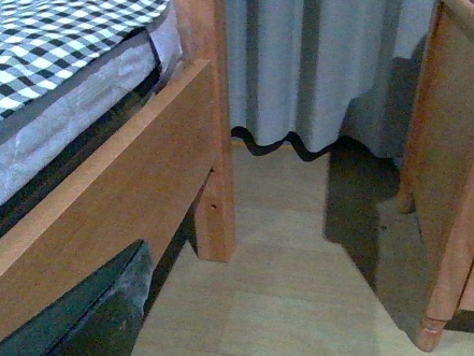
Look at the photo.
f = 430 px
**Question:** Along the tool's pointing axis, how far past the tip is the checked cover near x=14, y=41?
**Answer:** About 24.9 centimetres along the axis.

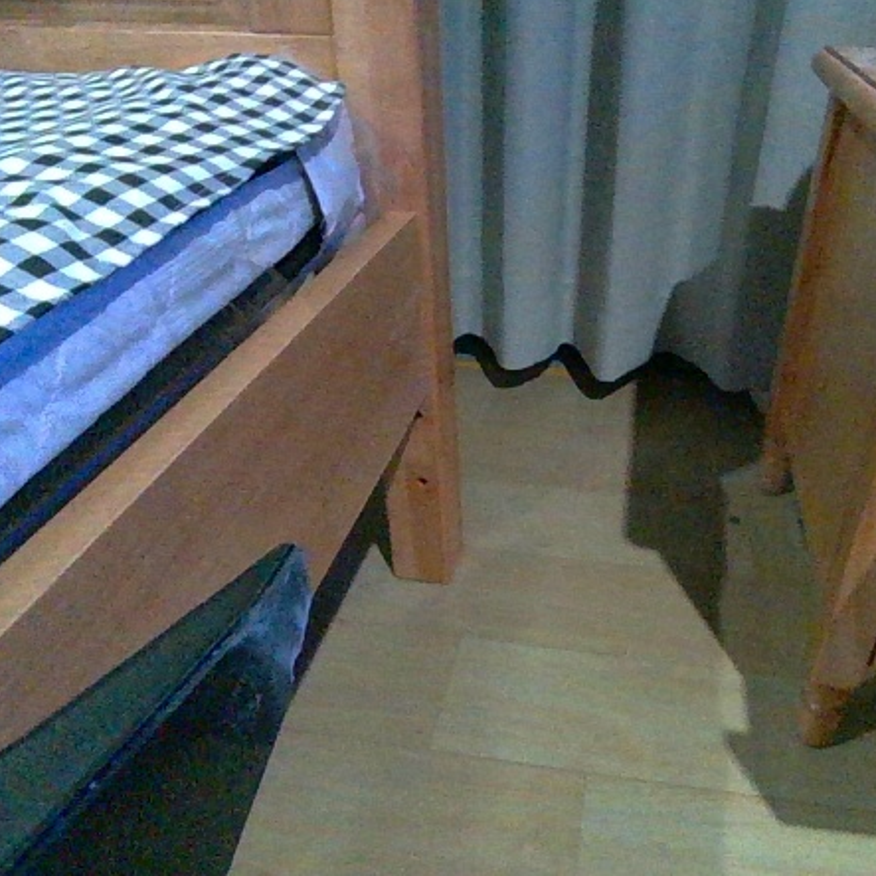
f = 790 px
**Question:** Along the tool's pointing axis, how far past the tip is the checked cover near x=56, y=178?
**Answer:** About 24.8 centimetres along the axis.

